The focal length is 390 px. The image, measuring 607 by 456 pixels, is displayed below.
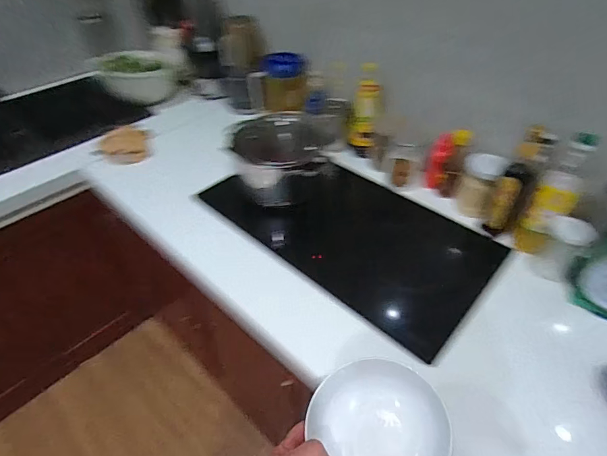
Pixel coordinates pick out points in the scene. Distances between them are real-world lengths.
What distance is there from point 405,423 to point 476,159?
66.2cm

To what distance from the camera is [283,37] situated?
3.779 ft

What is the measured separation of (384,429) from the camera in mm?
437

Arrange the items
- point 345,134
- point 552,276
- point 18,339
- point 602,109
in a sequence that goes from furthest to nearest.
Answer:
point 18,339 > point 345,134 > point 602,109 > point 552,276

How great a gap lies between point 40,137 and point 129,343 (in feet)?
2.770

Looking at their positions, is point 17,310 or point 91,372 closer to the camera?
point 17,310

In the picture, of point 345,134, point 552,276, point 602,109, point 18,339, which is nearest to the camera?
point 552,276

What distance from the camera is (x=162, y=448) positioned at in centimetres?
131.6

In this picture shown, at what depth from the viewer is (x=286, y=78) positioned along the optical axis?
3.716ft

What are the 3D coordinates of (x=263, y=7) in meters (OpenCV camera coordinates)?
(-0.118, -0.647, 1.135)

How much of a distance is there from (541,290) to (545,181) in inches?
8.84

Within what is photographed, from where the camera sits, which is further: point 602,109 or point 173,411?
point 173,411

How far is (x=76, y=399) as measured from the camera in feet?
4.390

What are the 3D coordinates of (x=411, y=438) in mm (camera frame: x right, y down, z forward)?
(119, 232, 426)

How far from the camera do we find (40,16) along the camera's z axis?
1.307 metres

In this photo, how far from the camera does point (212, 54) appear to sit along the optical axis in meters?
1.280

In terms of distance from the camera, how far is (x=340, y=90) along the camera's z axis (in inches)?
43.89

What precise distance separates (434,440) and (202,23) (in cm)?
130.6

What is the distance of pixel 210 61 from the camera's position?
1.294m

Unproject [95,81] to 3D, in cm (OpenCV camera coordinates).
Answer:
(-76.5, -53.7, 142.1)

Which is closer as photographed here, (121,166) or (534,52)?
(534,52)

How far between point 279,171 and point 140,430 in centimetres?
104.6

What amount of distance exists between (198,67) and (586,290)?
1.266m
